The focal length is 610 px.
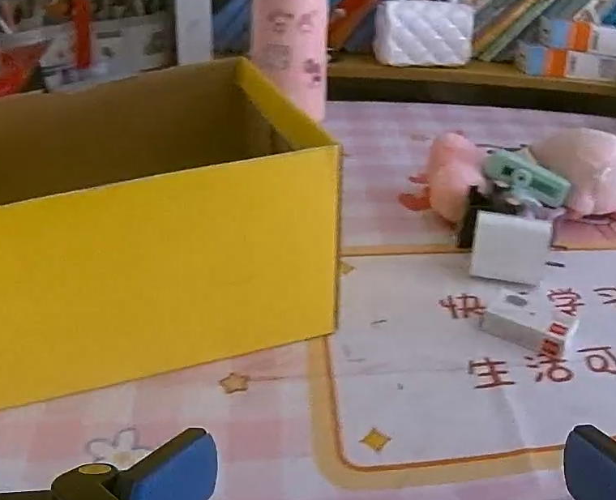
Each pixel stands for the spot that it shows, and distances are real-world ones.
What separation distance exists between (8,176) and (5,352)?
8.16 inches

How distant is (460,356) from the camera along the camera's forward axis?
338 millimetres

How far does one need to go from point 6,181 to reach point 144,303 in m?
0.228

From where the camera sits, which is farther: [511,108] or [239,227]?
[511,108]

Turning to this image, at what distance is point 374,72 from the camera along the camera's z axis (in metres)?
0.750

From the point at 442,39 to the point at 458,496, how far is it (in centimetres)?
62.8

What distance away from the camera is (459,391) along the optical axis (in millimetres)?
314

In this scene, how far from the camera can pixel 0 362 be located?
28.7 centimetres

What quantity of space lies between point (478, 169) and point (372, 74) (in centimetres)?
33.6

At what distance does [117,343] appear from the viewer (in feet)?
1.007

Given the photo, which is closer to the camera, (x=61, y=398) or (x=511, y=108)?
(x=61, y=398)

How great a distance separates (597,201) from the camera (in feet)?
1.474

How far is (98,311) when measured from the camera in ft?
0.964

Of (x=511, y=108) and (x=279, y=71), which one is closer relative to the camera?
(x=279, y=71)

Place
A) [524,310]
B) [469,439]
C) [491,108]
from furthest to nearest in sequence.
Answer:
[491,108] → [524,310] → [469,439]

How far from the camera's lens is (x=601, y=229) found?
46.8 cm

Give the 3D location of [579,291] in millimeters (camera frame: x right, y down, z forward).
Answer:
(189, 28, 394)

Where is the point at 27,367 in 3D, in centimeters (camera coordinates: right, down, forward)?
(-15.2, 5.9, 29.4)

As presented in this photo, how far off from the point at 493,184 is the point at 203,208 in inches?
10.14

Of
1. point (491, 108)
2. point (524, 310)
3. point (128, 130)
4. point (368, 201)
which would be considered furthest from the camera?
point (491, 108)

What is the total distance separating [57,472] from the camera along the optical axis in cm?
26.7

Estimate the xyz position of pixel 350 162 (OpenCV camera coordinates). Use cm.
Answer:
(4.0, -8.4, 57.7)

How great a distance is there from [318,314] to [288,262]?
4.3 cm
